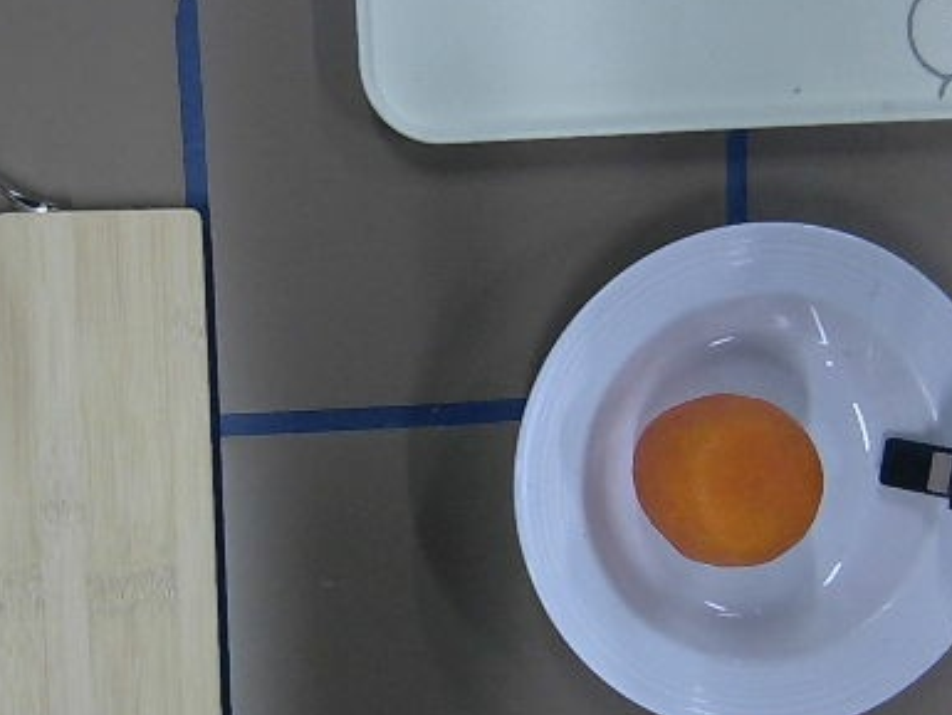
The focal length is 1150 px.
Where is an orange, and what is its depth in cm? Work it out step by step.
Location: (728, 468)
Edges: (634, 479), (822, 479)
Size in pixels = 822 - 634 = 188 px
Real size ≈ 7.6 cm
Depth = focal length × real size / size in pixels = 1150 × 7.6 / 188 = 46.5 cm
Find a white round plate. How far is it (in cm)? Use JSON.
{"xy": [804, 317], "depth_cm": 50.5}
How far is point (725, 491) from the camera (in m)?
0.47
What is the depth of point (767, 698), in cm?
51.1
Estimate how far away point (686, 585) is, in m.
0.52
